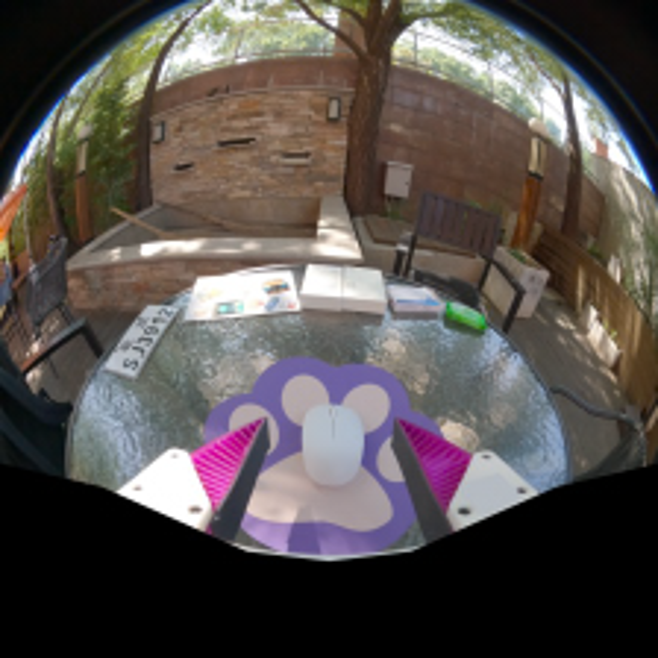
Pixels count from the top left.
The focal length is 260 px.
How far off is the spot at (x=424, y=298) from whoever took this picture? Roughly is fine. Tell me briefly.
0.5 m, roughly.
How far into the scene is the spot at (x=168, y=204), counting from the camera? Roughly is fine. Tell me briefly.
2.7 m or so.
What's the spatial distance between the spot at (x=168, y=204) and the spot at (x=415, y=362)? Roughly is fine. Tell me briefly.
3.7 m
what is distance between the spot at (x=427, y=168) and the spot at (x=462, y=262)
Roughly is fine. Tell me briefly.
About 1.6 m.
